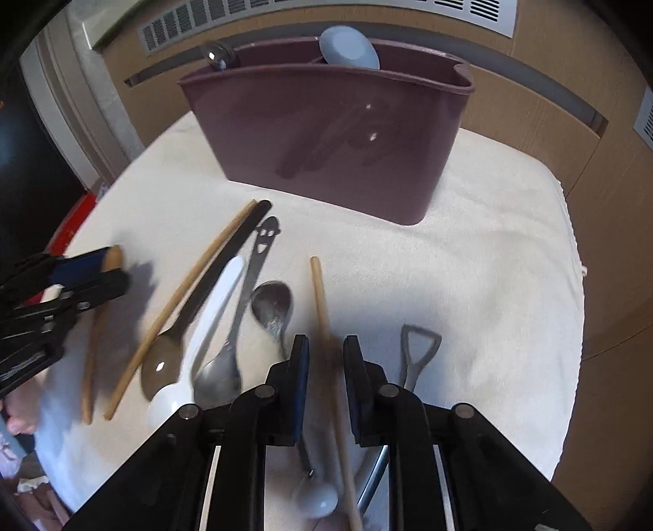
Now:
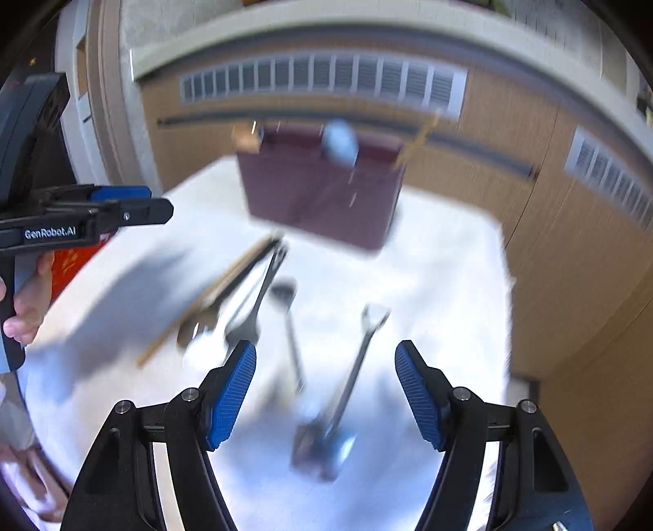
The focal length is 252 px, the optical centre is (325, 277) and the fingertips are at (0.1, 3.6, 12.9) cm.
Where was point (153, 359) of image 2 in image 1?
[120, 409]
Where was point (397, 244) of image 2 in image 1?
[443, 207]
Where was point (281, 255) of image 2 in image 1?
[270, 234]
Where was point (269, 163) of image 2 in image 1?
[240, 85]
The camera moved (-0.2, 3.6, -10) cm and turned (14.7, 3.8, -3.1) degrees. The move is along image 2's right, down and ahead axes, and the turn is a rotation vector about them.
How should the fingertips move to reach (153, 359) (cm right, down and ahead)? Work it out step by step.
Match in image 1: (120, 409)
Lens distortion: too large to triangulate
Estimated depth: about 18.1 cm
Right of the camera: about -15.6 cm
Down from the camera: about 7.5 cm
Offset = (right, down, depth) - fingertips = (-15.6, 7.5, 18.1) - (0.1, 3.6, 12.9) = (-15.7, 3.9, 5.2) cm
Is that point where the fingertips would close? no
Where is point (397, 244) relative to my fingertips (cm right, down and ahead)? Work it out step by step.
Match in image 1: (443, 207)
Lens distortion: too large to triangulate
Estimated depth: about 29.0 cm
Right of the camera: about 8.6 cm
Down from the camera: about -3.9 cm
Offset = (right, down, depth) - fingertips = (8.6, -3.9, 29.0) - (0.1, 3.6, 12.9) = (8.5, -7.5, 16.1) cm
Is that point where the fingertips would close? no
